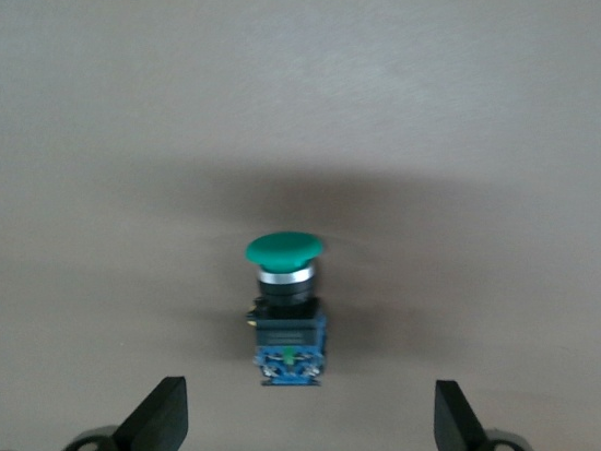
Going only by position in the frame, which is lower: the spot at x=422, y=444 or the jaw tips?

The spot at x=422, y=444.

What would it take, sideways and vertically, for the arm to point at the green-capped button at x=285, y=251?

Left 1.8 cm, up 4.6 cm.

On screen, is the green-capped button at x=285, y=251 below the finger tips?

No.

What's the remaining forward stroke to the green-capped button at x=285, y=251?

5.8 cm.

